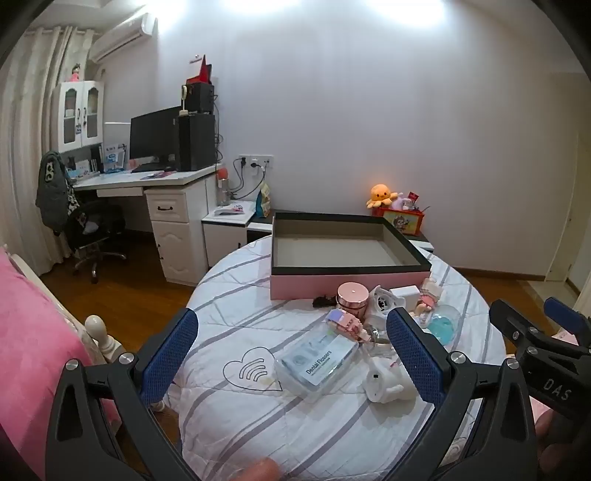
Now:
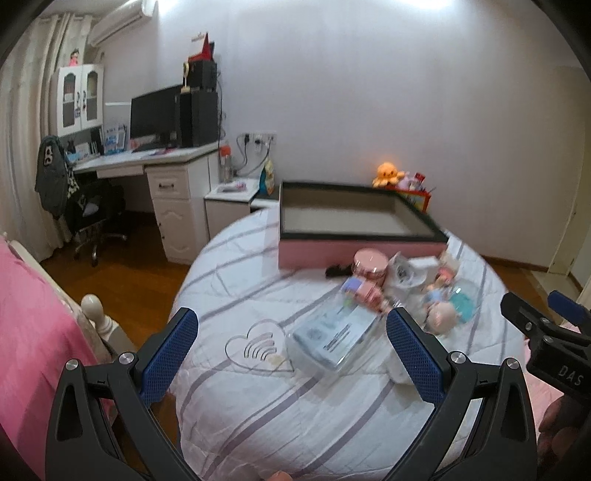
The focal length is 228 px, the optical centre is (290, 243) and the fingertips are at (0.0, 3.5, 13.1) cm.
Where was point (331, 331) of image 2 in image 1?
[313, 357]
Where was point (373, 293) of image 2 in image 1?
[352, 324]
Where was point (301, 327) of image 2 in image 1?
[289, 353]
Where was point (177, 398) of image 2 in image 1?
[180, 414]
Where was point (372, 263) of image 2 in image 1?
[354, 295]
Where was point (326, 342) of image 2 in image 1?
[308, 367]
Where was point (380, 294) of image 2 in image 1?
[359, 324]
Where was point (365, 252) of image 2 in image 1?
[347, 285]
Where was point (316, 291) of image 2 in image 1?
[303, 320]
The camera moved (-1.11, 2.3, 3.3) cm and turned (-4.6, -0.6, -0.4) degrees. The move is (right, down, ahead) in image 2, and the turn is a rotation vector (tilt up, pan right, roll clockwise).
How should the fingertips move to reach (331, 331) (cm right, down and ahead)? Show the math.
In image 1: (313, 357)
Lens distortion: small
Corrected for the turn = (313, 357) rotated by (4.6, 0.6, 0.4) degrees = (314, 335)
Disparity in x = 314 - 331 = -17 px
Pixels from centre = 314 - 290 = 24 px
Depth = (focal length · move right - pixels from centre · move ahead) / disparity = (228 · (-1.11) - 24 · 3.3) / (-17) = (-253.08 - 79.2) / (-17) = -332.28 / (-17) = 19.5 cm
Right of the camera ≈ 3.7 cm
Down from the camera ≈ 8.0 cm
Offset = (right, down, depth) - fingertips = (3.7, 8.0, 19.5) - (0.0, 3.5, 13.1) = (3.7, 4.5, 6.4) cm
Between the fingers? no
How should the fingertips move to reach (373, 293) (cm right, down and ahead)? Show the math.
In image 1: (352, 324)
Lens distortion: small
Corrected for the turn = (352, 324) rotated by (4.6, 0.6, 0.4) degrees = (353, 305)
Disparity in x = 353 - 373 = -20 px
Pixels from centre = 353 - 290 = 63 px
Depth = (focal length · move right - pixels from centre · move ahead) / disparity = (228 · (-1.11) - 63 · 3.3) / (-20) = (-253.08 - 207.9) / (-20) = -460.98 / (-20) = 23.0 cm
Right of the camera ≈ 9.1 cm
Down from the camera ≈ 5.4 cm
Offset = (right, down, depth) - fingertips = (9.1, 5.4, 23.0) - (0.0, 3.5, 13.1) = (9.1, 1.9, 9.9) cm
Between the fingers? no
